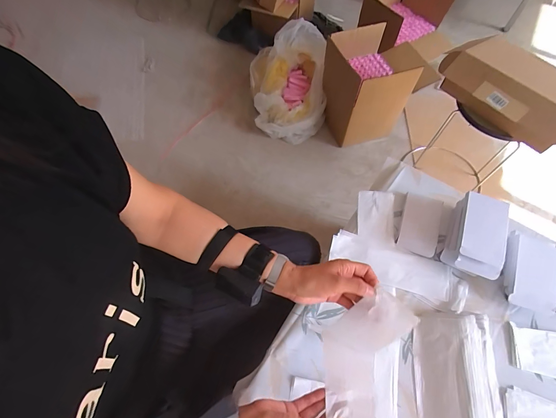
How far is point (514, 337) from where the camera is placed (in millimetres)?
607

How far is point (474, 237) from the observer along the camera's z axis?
2.013ft

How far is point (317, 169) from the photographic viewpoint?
4.408ft

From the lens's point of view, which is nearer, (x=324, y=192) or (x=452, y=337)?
(x=452, y=337)

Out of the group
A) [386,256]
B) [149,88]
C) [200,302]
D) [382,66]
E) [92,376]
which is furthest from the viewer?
[149,88]

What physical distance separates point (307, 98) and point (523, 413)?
1.304 m

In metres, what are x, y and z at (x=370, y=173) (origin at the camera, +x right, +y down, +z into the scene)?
(0.411, -0.157, 1.316)

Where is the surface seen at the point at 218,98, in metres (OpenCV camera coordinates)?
(-0.315, -0.588, 1.584)

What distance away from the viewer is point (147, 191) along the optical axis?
1.287ft

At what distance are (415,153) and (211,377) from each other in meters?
1.230

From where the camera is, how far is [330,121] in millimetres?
1388

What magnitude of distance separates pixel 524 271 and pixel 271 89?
1.114m

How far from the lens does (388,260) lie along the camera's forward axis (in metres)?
0.662

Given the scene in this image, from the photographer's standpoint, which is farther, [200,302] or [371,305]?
[200,302]

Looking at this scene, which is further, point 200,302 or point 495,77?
point 495,77

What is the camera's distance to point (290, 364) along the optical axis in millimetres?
579

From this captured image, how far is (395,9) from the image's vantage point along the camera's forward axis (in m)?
1.402

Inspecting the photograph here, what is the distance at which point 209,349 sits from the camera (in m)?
0.684

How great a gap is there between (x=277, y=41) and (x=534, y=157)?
194.1 cm

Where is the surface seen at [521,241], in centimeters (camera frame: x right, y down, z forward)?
(54.3, 7.3, 66.3)

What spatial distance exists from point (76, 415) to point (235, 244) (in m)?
0.263

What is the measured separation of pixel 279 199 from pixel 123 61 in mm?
1334

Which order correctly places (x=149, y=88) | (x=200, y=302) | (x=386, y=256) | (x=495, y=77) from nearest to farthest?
1. (x=200, y=302)
2. (x=386, y=256)
3. (x=495, y=77)
4. (x=149, y=88)
